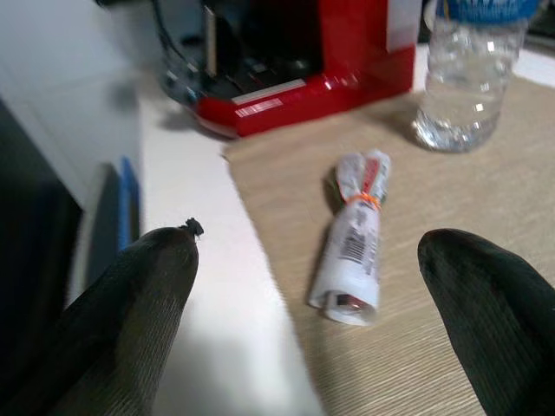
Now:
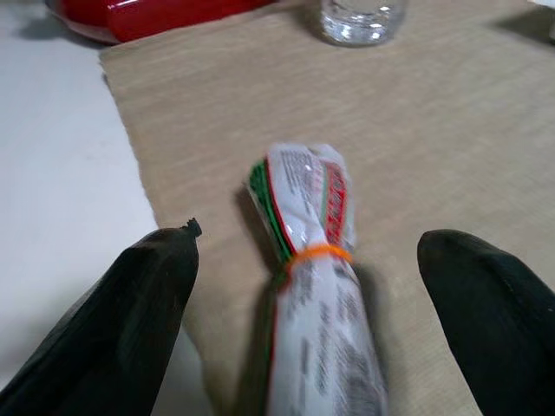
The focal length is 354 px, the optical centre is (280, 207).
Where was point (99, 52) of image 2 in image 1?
[221, 144]
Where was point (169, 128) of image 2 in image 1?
[287, 221]
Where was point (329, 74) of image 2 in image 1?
[427, 178]
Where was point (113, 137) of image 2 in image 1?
[239, 225]
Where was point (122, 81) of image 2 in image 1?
[243, 174]
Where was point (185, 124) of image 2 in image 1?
[300, 218]
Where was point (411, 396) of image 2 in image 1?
out of view
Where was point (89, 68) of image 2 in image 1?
[214, 159]
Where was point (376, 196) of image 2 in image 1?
hidden
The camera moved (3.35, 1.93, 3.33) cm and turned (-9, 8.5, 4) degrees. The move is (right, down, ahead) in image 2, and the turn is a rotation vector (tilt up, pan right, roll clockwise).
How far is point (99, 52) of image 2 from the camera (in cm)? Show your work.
Match in image 1: (221, 144)
Lens distortion: small
With the camera's turn undone = (221, 144) rotated by (9, -8.5, -4) degrees = (155, 87)
Disparity in x = 155 - 99 = 56 px
Pixels from centre = 155 - 280 = -125 px
Depth = (focal length * move right - pixels from centre * move ahead) / disparity = (354 * 3.35 - (-125) * 3.33) / 56 = (1185.9 - (-416.25)) / 56 = 1602.15 / 56 = 28.6 cm
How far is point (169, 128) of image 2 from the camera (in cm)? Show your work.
Match in image 1: (287, 221)
Lens distortion: small
With the camera's turn undone = (287, 221) rotated by (9, -8.5, -4) degrees = (233, 166)
Disparity in x = 233 - 169 = 64 px
Pixels from centre = 233 - 280 = -47 px
Depth = (focal length * move right - pixels from centre * move ahead) / disparity = (354 * 3.35 - (-47) * 3.33) / 64 = (1185.9 - (-156.51)) / 64 = 1342.41 / 64 = 21.0 cm
